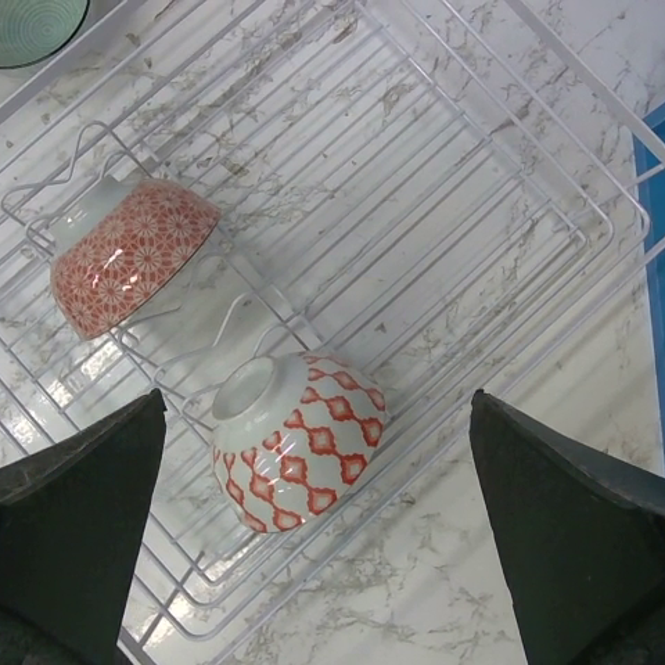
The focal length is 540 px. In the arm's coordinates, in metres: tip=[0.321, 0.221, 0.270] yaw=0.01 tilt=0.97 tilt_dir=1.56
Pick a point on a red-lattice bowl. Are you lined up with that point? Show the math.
Red-lattice bowl: at (298, 442)
Where the gripper would land if lowered straight down: (312, 399)
Offset right in the picture: about -0.007 m
Offset up in the picture: about -0.022 m
Picture right, in the arm's axes = (cos(yaw), sin(yaw)) = (cos(0.01), sin(0.01)) = (1.000, 0.010)
Picture up, in the arm's axes = (-sin(yaw), cos(yaw)) = (-0.010, 1.000)
Move = offset right * picture right + offset up * picture up = -0.007 * (1.000, 0.010) + (-0.022) * (-0.010, 1.000) = (-0.007, -0.022) m
Target = tip + move = (0.321, 0.221) + (-0.007, -0.022) = (0.314, 0.199) m
Length of the move = sqrt((-0.007)^2 + (-0.022)^2) = 0.023 m
Lined up (within 0.02 m)? 0.023 >= 0.02, so no
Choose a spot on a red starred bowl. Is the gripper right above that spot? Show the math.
Red starred bowl: at (130, 256)
Where the gripper would land if lowered straight down: (312, 399)
Offset right in the picture: about -0.095 m
Offset up in the picture: about 0.074 m
Picture right, in the arm's axes = (cos(yaw), sin(yaw)) = (cos(0.01), sin(0.01)) = (1.000, 0.010)
Picture up, in the arm's axes = (-sin(yaw), cos(yaw)) = (-0.010, 1.000)
Move = offset right * picture right + offset up * picture up = -0.095 * (1.000, 0.010) + 0.074 * (-0.010, 1.000) = (-0.096, 0.073) m
Target = tip + move = (0.321, 0.221) + (-0.096, 0.073) = (0.225, 0.294) m
Length of the move = sqrt((-0.096)^2 + 0.073^2) = 0.121 m
Lined up (within 0.02 m)? 0.121 >= 0.02, so no
